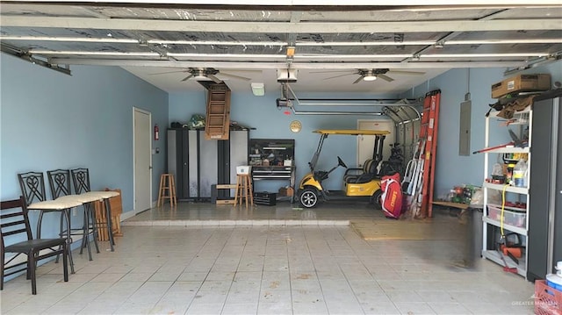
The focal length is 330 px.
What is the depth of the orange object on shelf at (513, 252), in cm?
379.1
